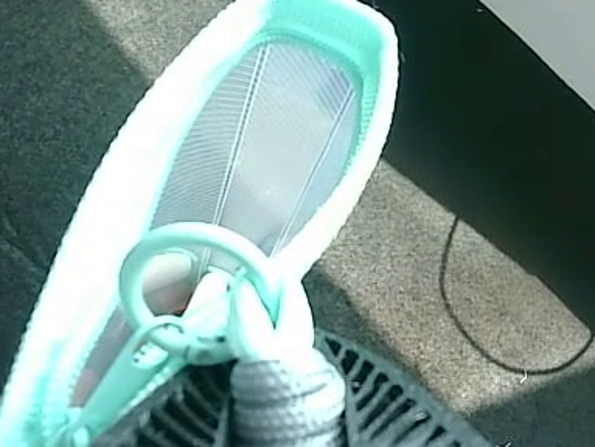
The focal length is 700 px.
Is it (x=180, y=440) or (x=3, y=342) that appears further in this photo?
(x=3, y=342)

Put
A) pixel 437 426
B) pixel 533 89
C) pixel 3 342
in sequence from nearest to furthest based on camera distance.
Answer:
pixel 437 426
pixel 3 342
pixel 533 89

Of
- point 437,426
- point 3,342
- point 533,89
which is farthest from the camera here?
point 533,89

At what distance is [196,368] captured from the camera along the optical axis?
0.119 meters

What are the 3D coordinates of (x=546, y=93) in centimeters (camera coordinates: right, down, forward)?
(16.0, -8.3, 44.9)

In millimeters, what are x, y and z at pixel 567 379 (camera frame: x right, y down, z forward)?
(148, 86, 382)

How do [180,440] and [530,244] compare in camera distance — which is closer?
[180,440]

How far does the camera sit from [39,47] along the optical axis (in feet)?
1.244

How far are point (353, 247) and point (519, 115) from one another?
147mm

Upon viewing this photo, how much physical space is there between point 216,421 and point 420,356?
274 millimetres

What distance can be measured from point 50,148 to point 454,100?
0.770 ft

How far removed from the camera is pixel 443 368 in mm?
368

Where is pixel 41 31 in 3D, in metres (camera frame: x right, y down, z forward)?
(-0.136, -0.102, 0.382)

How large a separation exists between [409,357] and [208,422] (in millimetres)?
272

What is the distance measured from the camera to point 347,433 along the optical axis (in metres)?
0.102

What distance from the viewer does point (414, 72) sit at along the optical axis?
431 millimetres

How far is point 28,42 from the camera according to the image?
378 millimetres

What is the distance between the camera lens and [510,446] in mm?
361

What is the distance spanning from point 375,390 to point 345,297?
0.259 meters

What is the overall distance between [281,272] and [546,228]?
12.92 inches

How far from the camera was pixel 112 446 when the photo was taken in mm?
96

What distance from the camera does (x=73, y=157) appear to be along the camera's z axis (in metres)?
0.364
